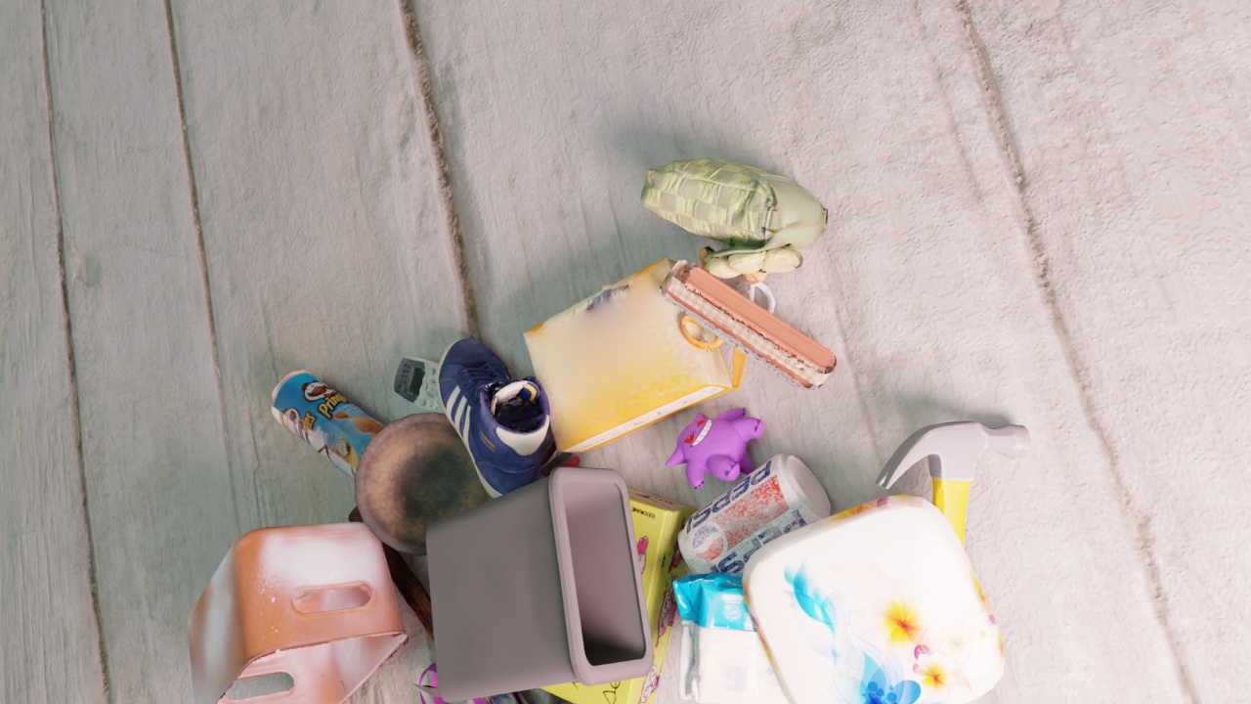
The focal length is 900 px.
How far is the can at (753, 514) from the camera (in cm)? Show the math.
Edge pixels: (685, 562), (817, 478)
True span across the view ~ 15.0 cm
Span in pixels = sqrt((817 - 685)**2 + (562 - 478)**2) = 156 px
Depth = focal length * true span / span in pixels = 900 * 15.0 / 156 = 86.5 cm
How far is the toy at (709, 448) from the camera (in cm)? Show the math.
Edge pixels: (665, 464), (751, 464)
True span across the view ~ 8.7 cm
Span in pixels = 751 - 665 = 86 px
Depth = focal length * true span / span in pixels = 900 * 8.7 / 86 = 91.0 cm
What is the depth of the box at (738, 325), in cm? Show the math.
Edge pixels: (668, 273), (828, 377)
True span across the view ~ 18.3 cm
Span in pixels = sqrt((828 - 668)**2 + (377 - 273)**2) = 191 px
Depth = focal length * true span / span in pixels = 900 * 18.3 / 191 = 86.2 cm
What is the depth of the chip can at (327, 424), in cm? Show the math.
Edge pixels: (276, 384), (365, 449)
True span across the view ~ 14.2 cm
Span in pixels = sqrt((365 - 276)**2 + (449 - 384)**2) = 110 px
Depth = focal length * true span / span in pixels = 900 * 14.2 / 110 = 116.2 cm
